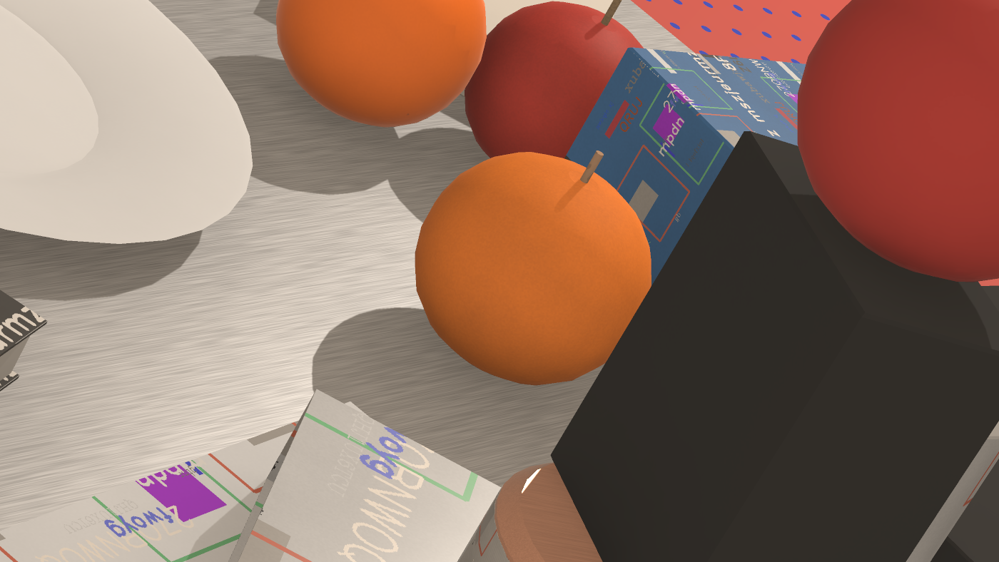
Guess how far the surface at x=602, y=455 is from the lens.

81.9 centimetres

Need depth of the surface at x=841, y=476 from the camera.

77.0 centimetres

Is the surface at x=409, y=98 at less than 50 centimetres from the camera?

no

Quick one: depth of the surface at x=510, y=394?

109.0 centimetres

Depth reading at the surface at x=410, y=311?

110.4 centimetres

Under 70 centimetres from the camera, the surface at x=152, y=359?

no

